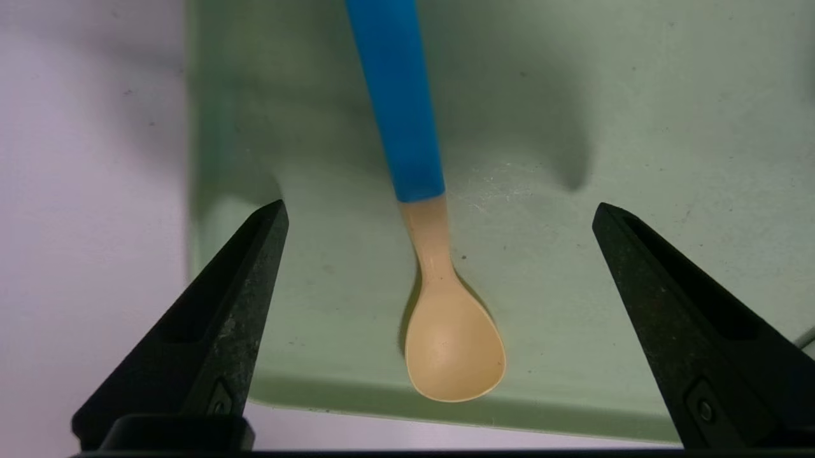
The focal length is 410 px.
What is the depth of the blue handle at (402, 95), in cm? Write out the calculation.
Physical size ≈ 1.4 cm
Edge pixels: (372, 103), (428, 89)
Size in the image = sqrt((428 - 372)^2 + (103 - 89)^2) = 58 px
Depth = focal length * physical size / size in the image = 410 * 1.4 / 58 = 9.9 cm
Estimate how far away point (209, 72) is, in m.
0.109
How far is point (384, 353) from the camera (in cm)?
17.9
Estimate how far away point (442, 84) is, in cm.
11.3
